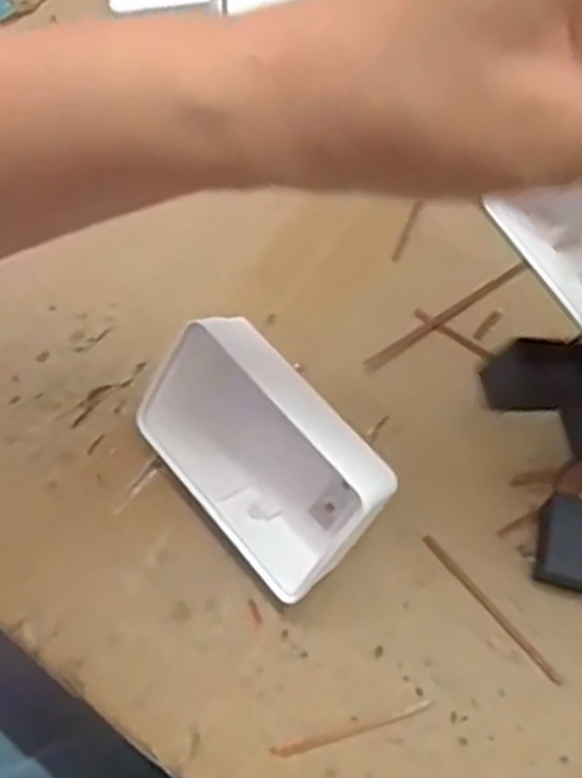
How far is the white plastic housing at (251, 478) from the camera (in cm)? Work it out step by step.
Opposite edges: (164, 358), (349, 550)
True size ≈ 9.3 cm
Size in the image = sqrt((349 - 164)^2 + (550 - 358)^2) = 267 px
Focal length ≈ 890 px
Depth = focal length * true size / size in the image = 890 * 9.3 / 267 = 31.0 cm
